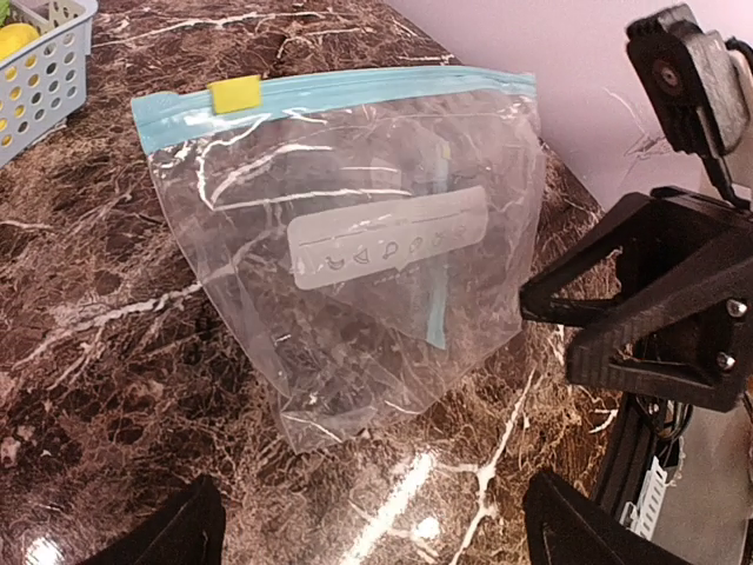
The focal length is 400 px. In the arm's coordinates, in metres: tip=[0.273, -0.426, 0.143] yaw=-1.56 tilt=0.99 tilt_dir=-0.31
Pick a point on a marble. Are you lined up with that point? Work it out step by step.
Marble: at (132, 394)
Where the gripper would land if lowered vertically: (272, 489)
Gap right in the image ≈ -0.081 m
Gap up in the image ≈ 0.041 m
Image right, in the arm's axes = (cos(yaw), sin(yaw)) = (cos(-1.56), sin(-1.56)) = (0.011, -1.000)
Image up, in the arm's axes = (-sin(yaw), cos(yaw)) = (1.000, 0.011)
Move = gap right × image right + gap up × image up = -0.081 × (0.011, -1.000) + 0.041 × (1.000, 0.011) = (0.040, 0.081) m
Goal = tip + move = (0.273, -0.426) + (0.040, 0.081) = (0.313, -0.345) m
Distance to move = √(0.040² + 0.081²) = 0.090 m
Lined up (within 0.02 m)? 0.090 ≥ 0.02, so no
